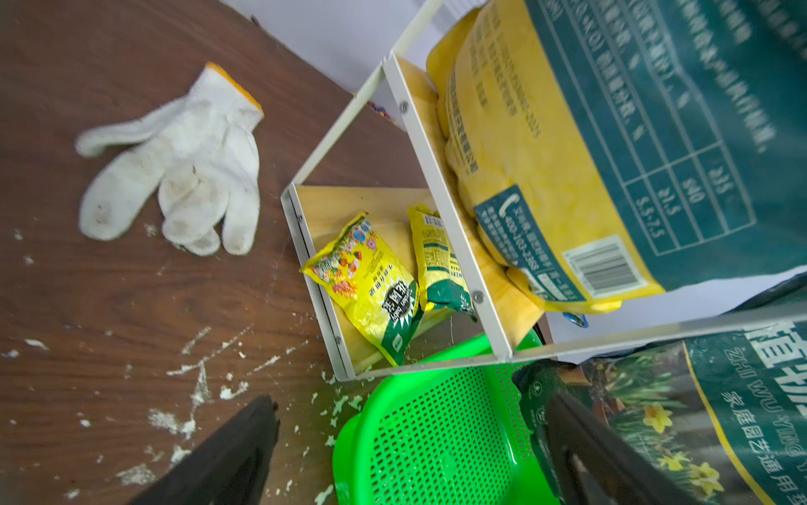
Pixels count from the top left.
Query: How far must the end effector travel sideways and vertically to aim directly at the green basket at (435, 442), in millimetres? Roughly is fine.
Result: 35 mm right and 271 mm down.
Query: How much further along its pointing direction must the tool tip go to reach the level of the yellow-and-green fertilizer bag at (357, 267), in millimetres? Roughly is fine.
Result: 191 mm.
Query: If I'm looking through this camera, how far away is the green basket at (435, 442), in millimetres? Roughly is fine.
Result: 350 mm.
Query: Is the yellow-and-green fertilizer bag at (357, 267) on the gripper's line, within 33 mm? Answer yes or no.
Result: No.
